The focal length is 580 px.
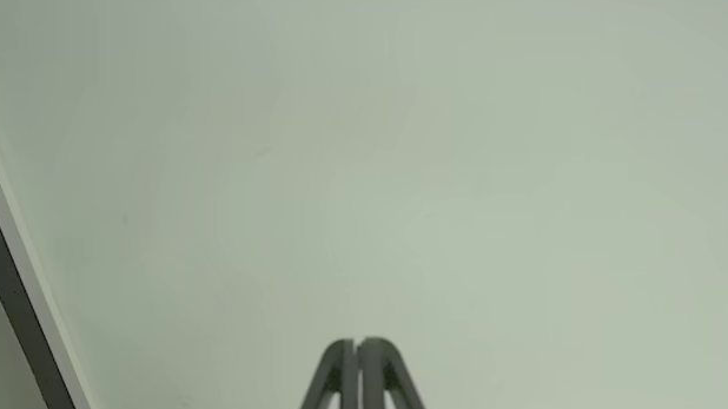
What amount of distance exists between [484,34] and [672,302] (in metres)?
0.391

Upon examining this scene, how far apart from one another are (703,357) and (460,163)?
41.6 cm

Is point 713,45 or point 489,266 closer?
point 713,45

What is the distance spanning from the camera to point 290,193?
65.9 centimetres

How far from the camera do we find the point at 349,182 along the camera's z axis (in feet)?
2.143

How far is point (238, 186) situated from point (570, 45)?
1.218ft

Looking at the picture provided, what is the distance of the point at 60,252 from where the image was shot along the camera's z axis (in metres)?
0.694

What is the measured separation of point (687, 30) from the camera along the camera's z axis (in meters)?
0.590

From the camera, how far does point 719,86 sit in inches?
23.91

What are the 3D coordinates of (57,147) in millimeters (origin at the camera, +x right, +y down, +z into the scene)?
(-342, -63, 647)

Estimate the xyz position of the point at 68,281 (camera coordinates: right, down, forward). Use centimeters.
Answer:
(-37.4, 9.5, 70.9)

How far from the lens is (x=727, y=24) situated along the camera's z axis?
1.925 ft

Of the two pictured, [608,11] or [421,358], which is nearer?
[608,11]

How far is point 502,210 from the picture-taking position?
26.00 inches

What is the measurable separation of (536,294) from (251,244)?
34.8cm

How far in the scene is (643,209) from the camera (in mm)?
654

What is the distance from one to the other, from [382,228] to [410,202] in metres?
0.044

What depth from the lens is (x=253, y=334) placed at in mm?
729

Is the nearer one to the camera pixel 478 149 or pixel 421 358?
pixel 478 149

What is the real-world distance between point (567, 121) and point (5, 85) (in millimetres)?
593

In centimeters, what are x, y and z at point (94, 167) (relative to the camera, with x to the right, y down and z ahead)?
(-30.4, -4.1, 65.5)
